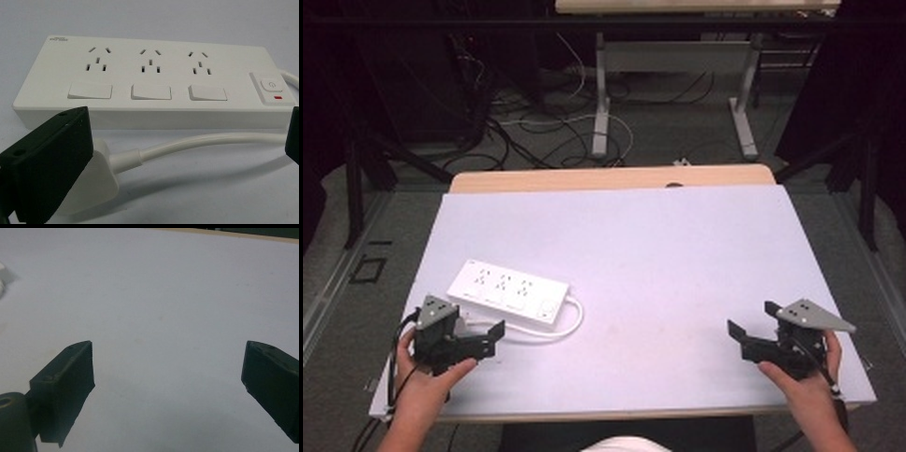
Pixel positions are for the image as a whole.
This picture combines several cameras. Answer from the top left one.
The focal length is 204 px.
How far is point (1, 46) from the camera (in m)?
0.204
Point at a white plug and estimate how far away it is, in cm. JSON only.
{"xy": [92, 179], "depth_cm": 10.9}
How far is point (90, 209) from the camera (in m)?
0.125
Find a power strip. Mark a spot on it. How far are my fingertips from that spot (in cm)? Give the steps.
Where the fingertips would meet: at (192, 125), depth: about 11.4 cm
Power strip: at (164, 79), depth: about 16.6 cm
Forward = object depth - fingertip depth = 16.6 - 11.4 = 5.2 cm
Right of the fingertips: about -1.8 cm
Down from the fingertips: about -3.4 cm
Distance = sqrt(forward^2 + right^2 + down^2) = sqrt(5.2^2 + (-1.8)^2 + (-3.4)^2) = 6.5 cm
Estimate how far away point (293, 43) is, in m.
0.276
